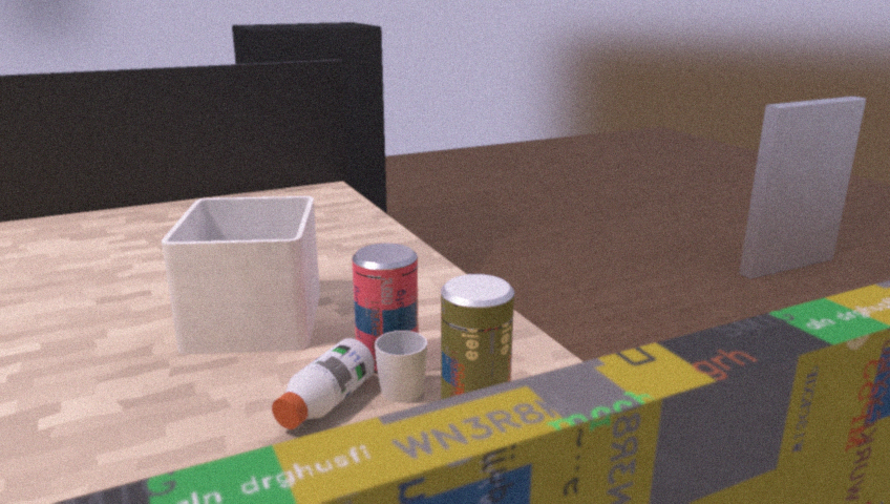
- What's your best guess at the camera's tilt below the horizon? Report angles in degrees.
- 21 deg.
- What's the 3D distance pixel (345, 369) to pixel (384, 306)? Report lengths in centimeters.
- 7.4 cm.
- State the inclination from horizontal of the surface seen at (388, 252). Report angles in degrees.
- 0 deg.
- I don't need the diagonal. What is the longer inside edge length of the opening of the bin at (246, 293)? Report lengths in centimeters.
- 15.3 cm.
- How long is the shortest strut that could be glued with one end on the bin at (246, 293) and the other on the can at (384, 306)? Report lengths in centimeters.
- 6.2 cm.
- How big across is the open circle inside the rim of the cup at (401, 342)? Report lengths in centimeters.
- 4.7 cm.
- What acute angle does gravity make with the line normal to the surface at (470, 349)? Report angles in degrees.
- 90 deg.
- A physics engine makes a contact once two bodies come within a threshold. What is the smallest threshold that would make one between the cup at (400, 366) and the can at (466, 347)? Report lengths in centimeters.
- 1.7 cm.
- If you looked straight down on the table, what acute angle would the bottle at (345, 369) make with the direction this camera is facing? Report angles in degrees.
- 27 deg.
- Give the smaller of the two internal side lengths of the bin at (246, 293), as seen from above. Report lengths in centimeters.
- 13.2 cm.
